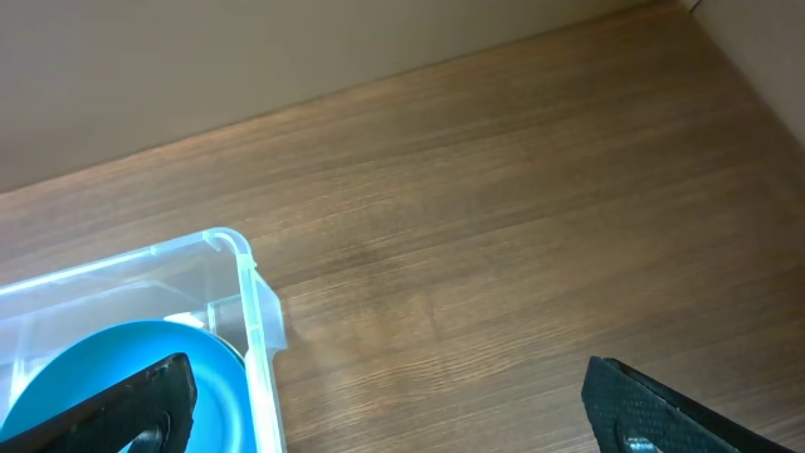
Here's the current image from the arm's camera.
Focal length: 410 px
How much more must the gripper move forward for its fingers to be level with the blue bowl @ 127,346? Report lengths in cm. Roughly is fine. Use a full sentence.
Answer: Along the tool axis, the blue bowl @ 127,346 sits beyond the tool tip by 21 cm.
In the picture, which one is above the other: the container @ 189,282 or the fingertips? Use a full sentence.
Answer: In the picture, the container @ 189,282 is above the fingertips.
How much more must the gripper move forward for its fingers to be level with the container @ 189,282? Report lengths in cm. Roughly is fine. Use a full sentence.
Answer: Along the tool axis, the container @ 189,282 sits beyond the tool tip by 24 cm.
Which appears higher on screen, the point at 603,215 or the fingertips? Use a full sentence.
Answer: In the frame, the point at 603,215 appears higher than the fingertips.
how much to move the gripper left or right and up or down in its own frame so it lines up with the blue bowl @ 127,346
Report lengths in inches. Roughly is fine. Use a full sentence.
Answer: The in-plane displacement from the gripper axis to the blue bowl @ 127,346 amounts to 10 in left and 7 in down.
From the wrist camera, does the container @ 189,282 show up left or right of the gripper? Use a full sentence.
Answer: To grasp the container @ 189,282, the jaws have to slide left.
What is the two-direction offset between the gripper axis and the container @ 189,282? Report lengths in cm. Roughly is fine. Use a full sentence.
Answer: To center the container @ 189,282 on the tool axis, the gripper moves 19 cm left and 13 cm down.
